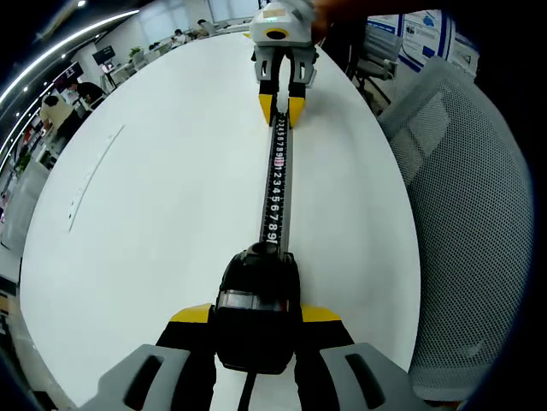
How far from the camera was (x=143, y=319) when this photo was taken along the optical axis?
153 mm

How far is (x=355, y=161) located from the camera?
0.205 metres

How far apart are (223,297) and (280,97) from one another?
1.087 ft

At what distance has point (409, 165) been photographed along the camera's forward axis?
198 millimetres

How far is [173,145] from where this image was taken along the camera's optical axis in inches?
10.30

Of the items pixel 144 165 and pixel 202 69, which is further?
pixel 202 69

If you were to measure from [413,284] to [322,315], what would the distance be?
138 mm

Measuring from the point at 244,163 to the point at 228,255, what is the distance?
116 mm

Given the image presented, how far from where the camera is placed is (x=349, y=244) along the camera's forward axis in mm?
166

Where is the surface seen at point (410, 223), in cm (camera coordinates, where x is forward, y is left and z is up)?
(16.4, -17.1, -0.6)

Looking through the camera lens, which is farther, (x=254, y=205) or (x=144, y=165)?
(x=144, y=165)

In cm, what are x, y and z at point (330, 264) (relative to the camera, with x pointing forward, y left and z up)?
(16.1, -6.1, -4.4)

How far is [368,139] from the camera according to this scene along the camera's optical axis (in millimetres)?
220

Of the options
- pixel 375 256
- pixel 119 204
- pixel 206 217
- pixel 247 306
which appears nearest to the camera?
pixel 247 306

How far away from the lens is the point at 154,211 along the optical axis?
0.210 m

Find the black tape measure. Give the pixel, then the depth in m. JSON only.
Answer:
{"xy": [257, 292], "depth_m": 0.086}

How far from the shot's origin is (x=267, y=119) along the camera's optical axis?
238mm

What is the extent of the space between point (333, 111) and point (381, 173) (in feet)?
0.452
